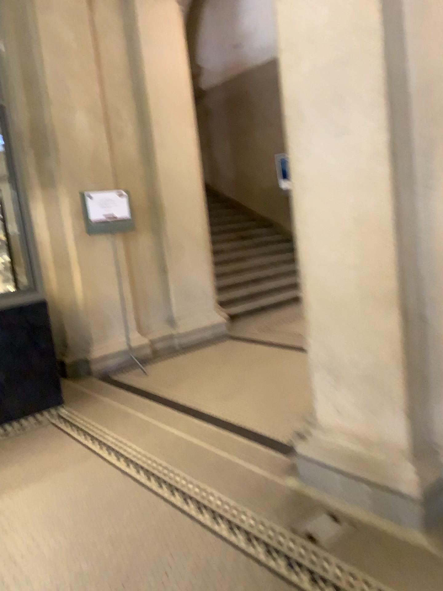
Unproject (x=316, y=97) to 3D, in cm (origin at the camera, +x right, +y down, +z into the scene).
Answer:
(41, -86, 216)

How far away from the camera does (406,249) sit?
2.04m

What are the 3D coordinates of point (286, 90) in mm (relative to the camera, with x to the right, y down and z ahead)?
(295, -943, 2291)

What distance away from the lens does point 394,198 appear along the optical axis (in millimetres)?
1976

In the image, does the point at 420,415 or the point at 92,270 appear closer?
the point at 420,415

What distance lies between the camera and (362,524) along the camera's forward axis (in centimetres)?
220

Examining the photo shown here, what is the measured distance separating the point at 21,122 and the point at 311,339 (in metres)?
3.05

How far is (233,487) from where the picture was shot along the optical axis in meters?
2.64

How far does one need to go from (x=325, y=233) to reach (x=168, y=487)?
5.27ft

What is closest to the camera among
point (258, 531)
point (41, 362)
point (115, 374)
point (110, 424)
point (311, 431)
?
point (258, 531)

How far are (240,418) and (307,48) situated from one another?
2.40 metres

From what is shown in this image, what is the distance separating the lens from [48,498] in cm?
275

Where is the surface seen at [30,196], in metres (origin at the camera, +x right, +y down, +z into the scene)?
(-1.60, -0.81, 4.12)

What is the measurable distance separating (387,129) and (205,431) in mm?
2282

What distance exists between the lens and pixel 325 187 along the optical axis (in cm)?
221

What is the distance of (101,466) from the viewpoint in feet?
10.1

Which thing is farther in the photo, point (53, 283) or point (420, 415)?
point (53, 283)

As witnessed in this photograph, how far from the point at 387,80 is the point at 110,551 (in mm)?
2300

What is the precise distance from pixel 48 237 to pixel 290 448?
3.21 m

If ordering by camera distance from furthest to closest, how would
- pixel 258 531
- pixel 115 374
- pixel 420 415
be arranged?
1. pixel 115 374
2. pixel 258 531
3. pixel 420 415

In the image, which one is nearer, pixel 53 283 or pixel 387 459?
pixel 387 459

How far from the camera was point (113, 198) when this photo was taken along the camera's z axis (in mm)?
4785

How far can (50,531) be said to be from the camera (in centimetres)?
243
